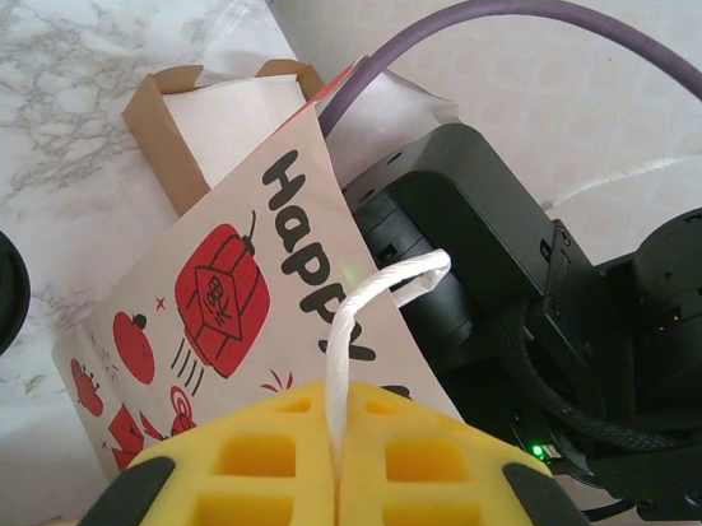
pixel (437, 220) range from camera:
14 cm
pixel (464, 270) / pixel (126, 291) distance:
15 cm
camera-to-pixel (36, 161) distance:
35 cm
